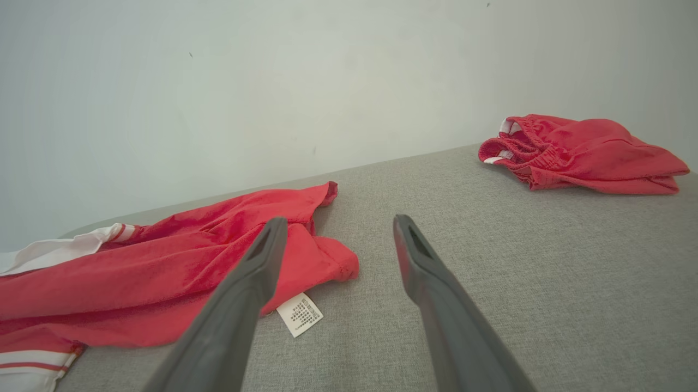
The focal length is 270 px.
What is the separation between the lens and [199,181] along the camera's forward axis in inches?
26.08

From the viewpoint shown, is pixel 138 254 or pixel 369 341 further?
pixel 138 254

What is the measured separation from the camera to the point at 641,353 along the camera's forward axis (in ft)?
0.469

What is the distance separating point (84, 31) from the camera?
1.678 feet

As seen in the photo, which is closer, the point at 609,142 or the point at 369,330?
the point at 369,330

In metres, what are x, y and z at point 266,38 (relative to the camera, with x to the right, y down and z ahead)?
(-0.163, -0.348, 0.513)

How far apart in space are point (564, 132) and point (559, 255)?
7.16 inches

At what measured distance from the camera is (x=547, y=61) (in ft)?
1.682

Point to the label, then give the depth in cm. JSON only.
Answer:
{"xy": [300, 314], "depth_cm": 21.3}

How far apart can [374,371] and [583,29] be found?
69.7 centimetres

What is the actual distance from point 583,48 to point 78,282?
0.834 meters

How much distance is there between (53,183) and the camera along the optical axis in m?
0.677

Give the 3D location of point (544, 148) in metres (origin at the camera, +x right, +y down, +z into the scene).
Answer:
(0.209, -0.073, 0.284)

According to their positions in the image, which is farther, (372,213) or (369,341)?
(372,213)

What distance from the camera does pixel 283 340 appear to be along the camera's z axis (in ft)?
0.649

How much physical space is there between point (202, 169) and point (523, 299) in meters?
0.691

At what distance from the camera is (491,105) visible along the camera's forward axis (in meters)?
0.558

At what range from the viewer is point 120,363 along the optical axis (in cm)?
21.0
